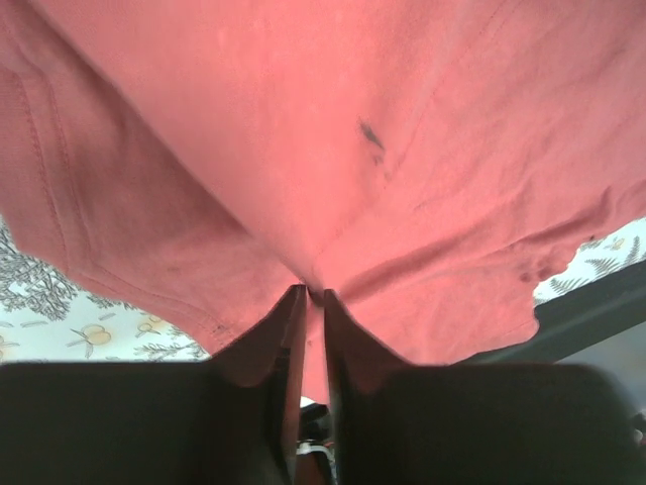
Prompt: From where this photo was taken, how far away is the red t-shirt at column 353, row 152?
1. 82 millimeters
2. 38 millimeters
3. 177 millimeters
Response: 3

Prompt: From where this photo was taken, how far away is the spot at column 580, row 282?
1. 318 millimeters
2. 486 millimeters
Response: 1

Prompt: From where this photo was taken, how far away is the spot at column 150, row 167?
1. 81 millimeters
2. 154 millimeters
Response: 2

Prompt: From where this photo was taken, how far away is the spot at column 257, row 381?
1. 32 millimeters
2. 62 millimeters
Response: 2

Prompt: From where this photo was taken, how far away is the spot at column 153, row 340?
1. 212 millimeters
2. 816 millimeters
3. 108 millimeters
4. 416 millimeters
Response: 1

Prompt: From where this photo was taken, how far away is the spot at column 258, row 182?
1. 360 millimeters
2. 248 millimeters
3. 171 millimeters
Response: 3

